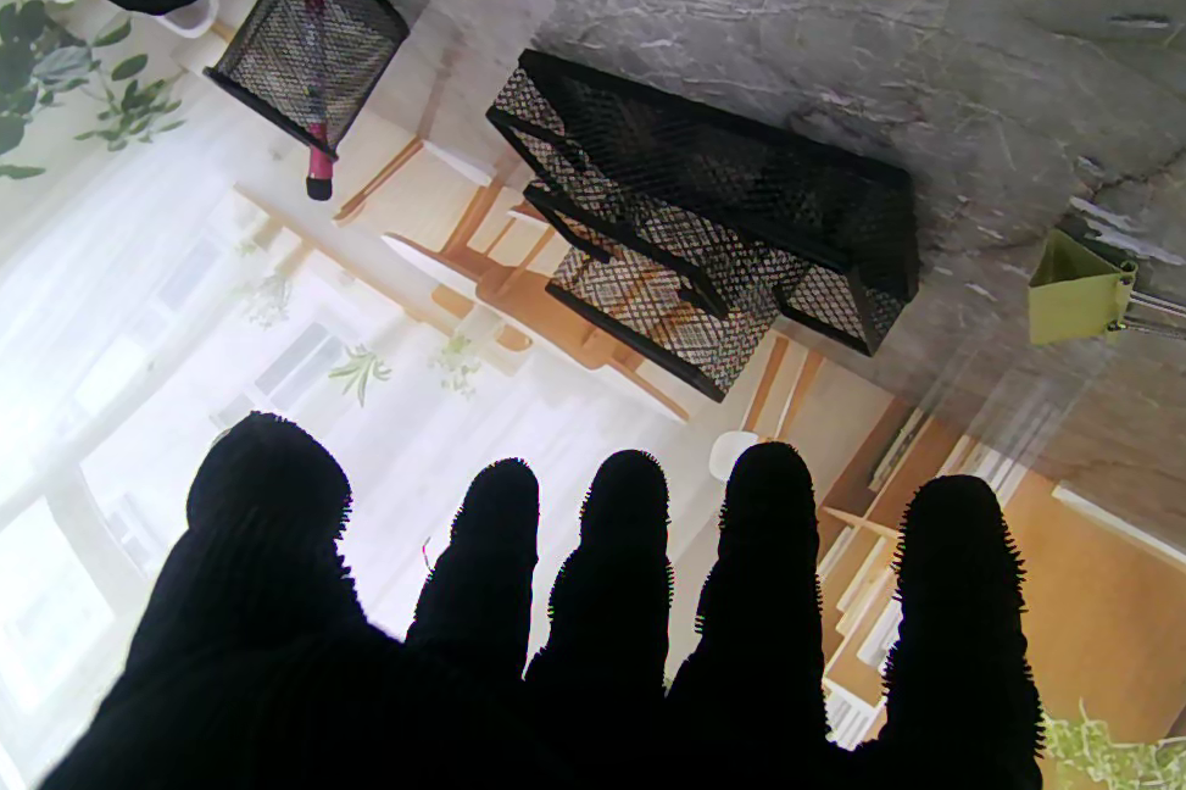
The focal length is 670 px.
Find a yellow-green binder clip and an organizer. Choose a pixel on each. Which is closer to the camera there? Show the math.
Yellow-green binder clip: pixel (1081, 304), depth: about 22.0 cm
Organizer: pixel (712, 245), depth: about 28.8 cm
Depths: 22.0 < 28.8
Closer to the camera: yellow-green binder clip
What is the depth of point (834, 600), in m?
0.502
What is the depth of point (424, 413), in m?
0.632
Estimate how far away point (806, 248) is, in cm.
24.0
